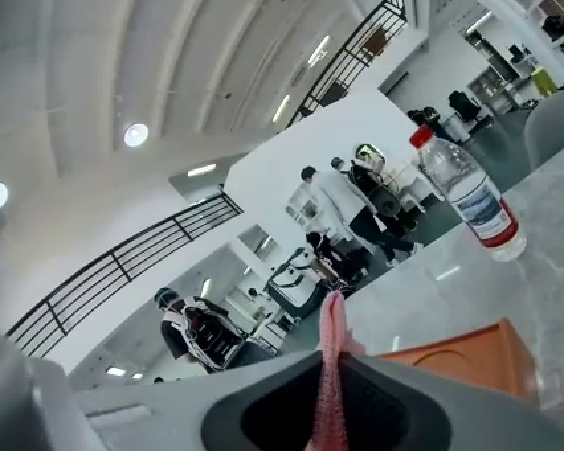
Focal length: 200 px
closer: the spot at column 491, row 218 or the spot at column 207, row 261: spot at column 491, row 218
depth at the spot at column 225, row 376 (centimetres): 7
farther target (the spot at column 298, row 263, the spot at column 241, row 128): spot at column 241, row 128
